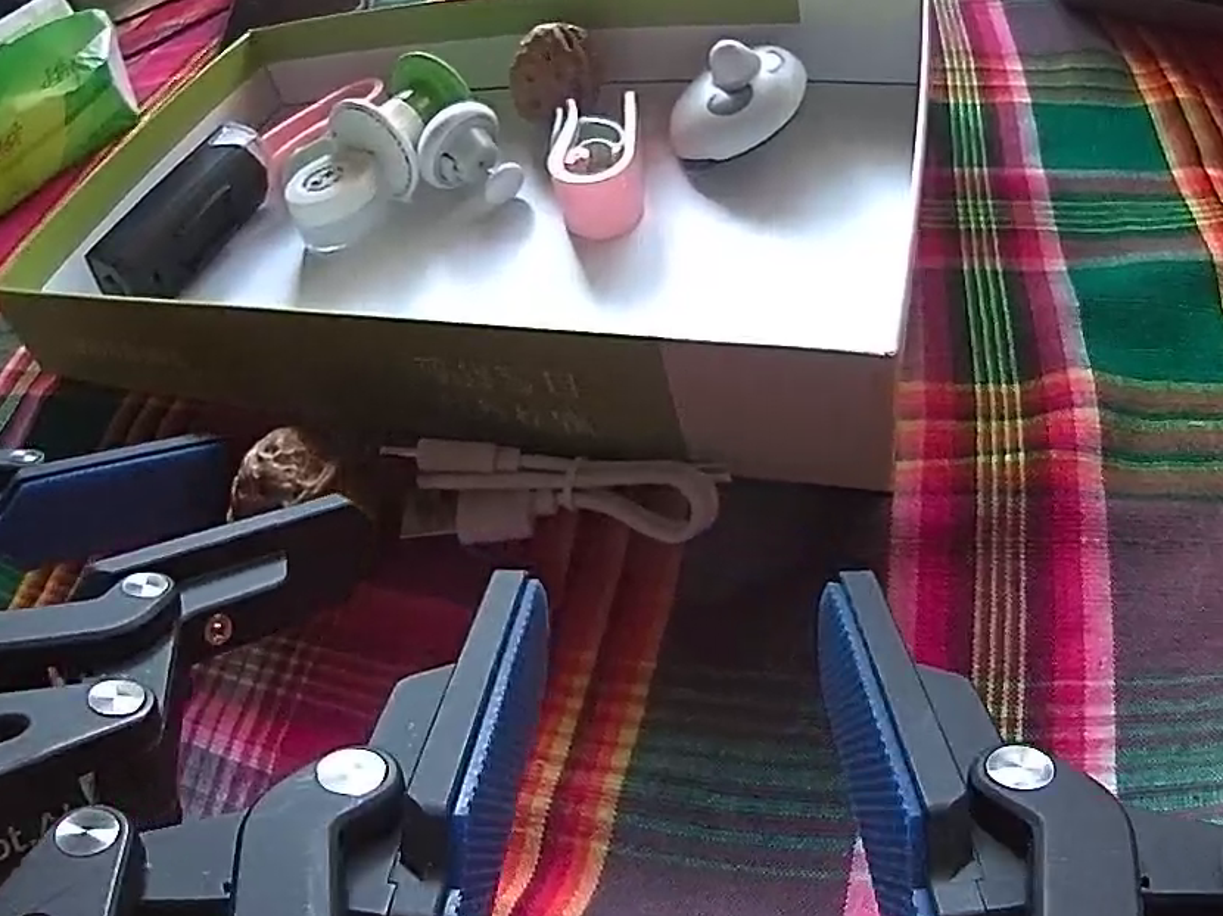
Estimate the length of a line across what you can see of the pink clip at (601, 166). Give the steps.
Actual size ≈ 2.2 cm
Edge pixels: (549, 173), (640, 162)
Size in the image = sqrt((640 - 549)^2 + (173 - 162)^2) = 92 px
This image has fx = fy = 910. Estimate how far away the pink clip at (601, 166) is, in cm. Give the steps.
Distance = focal length * actual size / size in the image = 910 * 2.2 / 92 = 21.8 cm
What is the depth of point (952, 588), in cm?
14.5
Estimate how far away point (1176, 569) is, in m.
0.138
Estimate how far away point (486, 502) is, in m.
0.164
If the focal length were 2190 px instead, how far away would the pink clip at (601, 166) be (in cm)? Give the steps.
Distance = focal length * actual size / size in the image = 2190 * 2.2 / 92 = 52.4 cm
